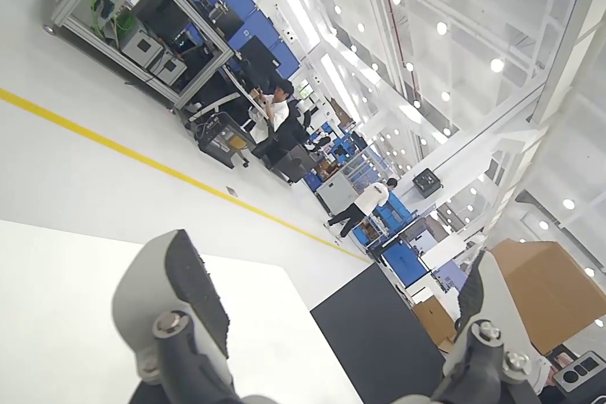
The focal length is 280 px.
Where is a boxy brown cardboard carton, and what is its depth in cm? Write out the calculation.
Location: (556, 299)
Edges: (519, 242), (577, 331)
Span in pixels = sqrt((577 - 519)^2 + (331 - 242)^2) = 106 px
True span: about 10.0 cm
Depth = focal length * true span / span in pixels = 280 * 10.0 / 106 = 26.4 cm
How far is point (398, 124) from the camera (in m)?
7.026
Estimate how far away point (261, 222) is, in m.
2.934
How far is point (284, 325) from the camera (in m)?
0.773
